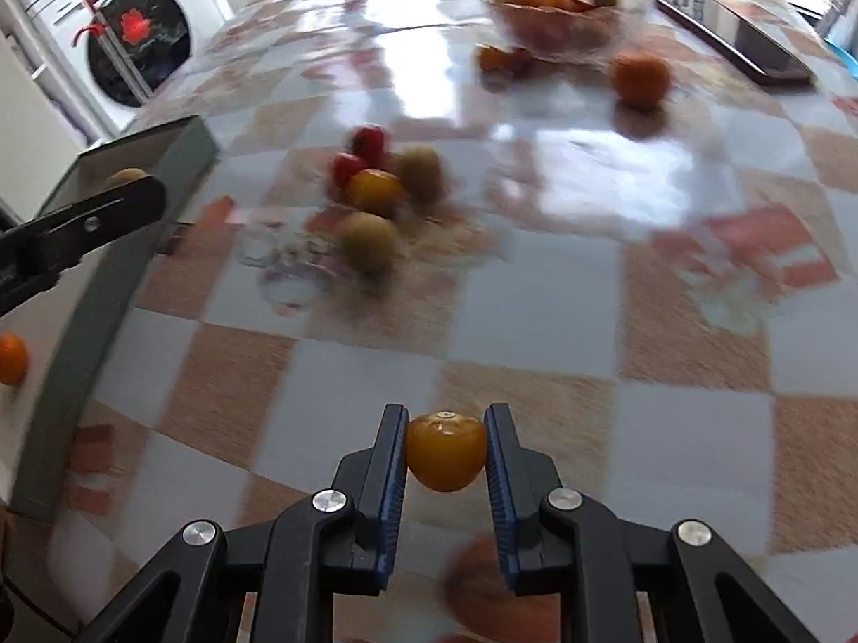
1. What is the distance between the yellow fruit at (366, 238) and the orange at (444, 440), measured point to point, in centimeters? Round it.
Roughly 10 centimeters.
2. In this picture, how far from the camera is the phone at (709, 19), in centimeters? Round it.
Maybe 26 centimeters.
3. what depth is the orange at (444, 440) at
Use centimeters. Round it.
10 centimeters or so.
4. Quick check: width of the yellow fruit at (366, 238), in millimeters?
26 millimeters
